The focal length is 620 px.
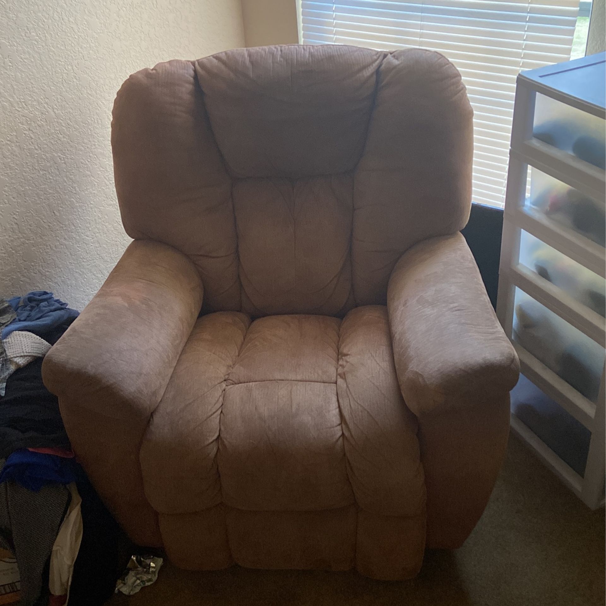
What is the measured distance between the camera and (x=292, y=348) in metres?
1.57

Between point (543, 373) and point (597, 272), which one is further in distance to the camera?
point (543, 373)

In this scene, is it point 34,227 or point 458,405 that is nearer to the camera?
point 458,405

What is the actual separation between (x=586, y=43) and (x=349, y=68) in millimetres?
727

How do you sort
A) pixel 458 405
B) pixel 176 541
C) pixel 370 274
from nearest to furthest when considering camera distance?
pixel 458 405
pixel 176 541
pixel 370 274

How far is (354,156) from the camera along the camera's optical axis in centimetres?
170

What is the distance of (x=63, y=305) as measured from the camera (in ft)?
5.64

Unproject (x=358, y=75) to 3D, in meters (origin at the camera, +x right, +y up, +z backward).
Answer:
(0.14, 0.59, -1.60)

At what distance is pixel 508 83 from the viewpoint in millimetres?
2010

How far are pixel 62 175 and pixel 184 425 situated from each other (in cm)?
92

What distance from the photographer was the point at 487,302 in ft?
4.53

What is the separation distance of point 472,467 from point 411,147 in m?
0.80

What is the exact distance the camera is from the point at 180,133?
1636 millimetres

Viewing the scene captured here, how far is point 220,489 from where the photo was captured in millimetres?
1362

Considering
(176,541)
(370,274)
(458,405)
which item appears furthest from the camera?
(370,274)

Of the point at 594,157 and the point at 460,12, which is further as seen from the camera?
the point at 460,12

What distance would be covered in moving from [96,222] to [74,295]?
0.81 feet

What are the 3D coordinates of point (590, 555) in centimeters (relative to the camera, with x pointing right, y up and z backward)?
(71, -62, -153)

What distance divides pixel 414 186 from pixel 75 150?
1010 millimetres

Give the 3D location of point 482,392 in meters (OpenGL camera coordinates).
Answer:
(0.35, -0.17, -1.21)

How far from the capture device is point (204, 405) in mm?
1380

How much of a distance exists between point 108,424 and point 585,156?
1186mm

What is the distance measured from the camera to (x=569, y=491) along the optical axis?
5.54 ft
